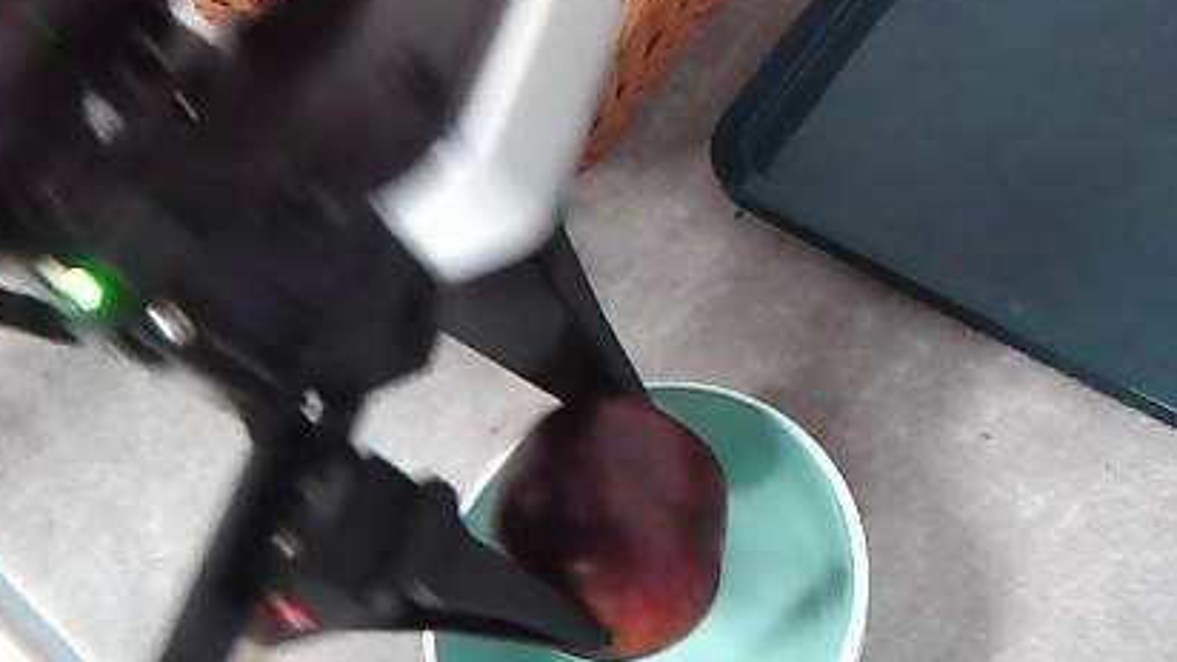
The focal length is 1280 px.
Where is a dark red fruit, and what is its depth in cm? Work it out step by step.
Position in the image: (615, 489)
Edges: (545, 417), (698, 620)
Span in the image = √((698 - 545)² + (620 - 417)²) = 254 px
Actual span ≈ 5.7 cm
Distance from the camera = focal length · actual span / span in the image = 1280 · 5.7 / 254 = 28.7 cm
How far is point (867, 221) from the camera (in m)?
0.411
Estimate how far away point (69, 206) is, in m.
0.187
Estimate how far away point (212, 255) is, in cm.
19.9
